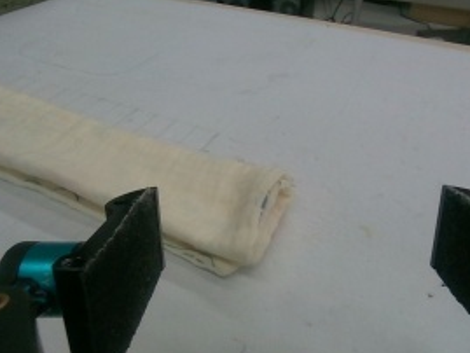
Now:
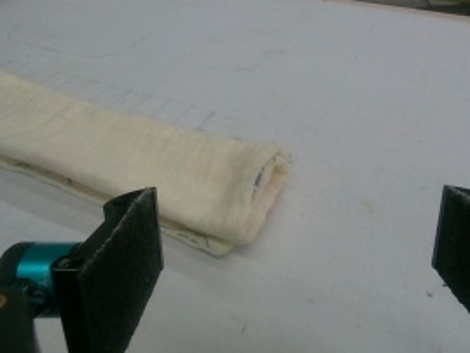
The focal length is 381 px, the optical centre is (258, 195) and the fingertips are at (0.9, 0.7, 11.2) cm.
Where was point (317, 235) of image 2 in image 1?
[318, 258]
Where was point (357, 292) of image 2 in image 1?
[355, 316]
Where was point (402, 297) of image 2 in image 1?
[398, 323]
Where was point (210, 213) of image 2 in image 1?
[219, 235]
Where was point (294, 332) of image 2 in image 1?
out of view
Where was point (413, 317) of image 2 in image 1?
[408, 342]
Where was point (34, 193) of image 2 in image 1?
[42, 208]
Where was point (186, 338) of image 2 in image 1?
out of view
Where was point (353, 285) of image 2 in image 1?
[351, 309]
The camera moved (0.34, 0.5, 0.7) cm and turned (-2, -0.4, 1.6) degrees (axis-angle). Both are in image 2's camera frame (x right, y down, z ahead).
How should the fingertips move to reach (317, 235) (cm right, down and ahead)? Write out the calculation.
Same point in image 1: (318, 258)
Lens distortion: small
With the camera's turn undone = (318, 258) rotated by (2, 0.4, -1.6) degrees = (322, 243)
Shift in y = 243 - 235 = 8 px, too small to triangulate
Estimated depth ≈ 19.9 cm
Right of the camera = (x - centre x) · depth / focal length = (317 - 258) · 19.9 / 381 = 3.1 cm
Down from the camera = (y - centre y) · depth / focal length = (235 - 195) · 19.9 / 381 = 2.1 cm
Offset = (right, down, depth) - fingertips = (3.1, 2.1, 19.9) - (0.9, 0.7, 11.2) = (2.2, 1.4, 8.7) cm
Would the fingertips close on that exact spot? no
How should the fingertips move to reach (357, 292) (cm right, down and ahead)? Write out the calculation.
Same point in image 1: (355, 316)
Lens distortion: small
With the camera's turn undone = (355, 316) rotated by (2, 0.4, -1.6) degrees = (360, 299)
Shift in y = 299 - 292 = 7 px, too small to triangulate
Estimated depth ≈ 17.5 cm
Right of the camera = (x - centre x) · depth / focal length = (357 - 258) · 17.5 / 381 = 4.5 cm
Down from the camera = (y - centre y) · depth / focal length = (292 - 195) · 17.5 / 381 = 4.5 cm
Offset = (right, down, depth) - fingertips = (4.5, 4.5, 17.5) - (0.9, 0.7, 11.2) = (3.6, 3.8, 6.3) cm
Would the fingertips close on that exact spot? no
